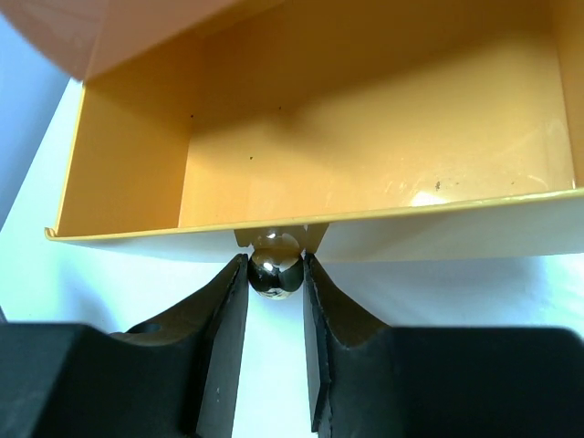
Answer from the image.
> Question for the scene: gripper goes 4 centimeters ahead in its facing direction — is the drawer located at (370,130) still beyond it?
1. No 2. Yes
2
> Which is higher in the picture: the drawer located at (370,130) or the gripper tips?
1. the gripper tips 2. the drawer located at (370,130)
2
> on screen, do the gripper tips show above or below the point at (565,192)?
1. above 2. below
2
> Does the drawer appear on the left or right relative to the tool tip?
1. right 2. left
1
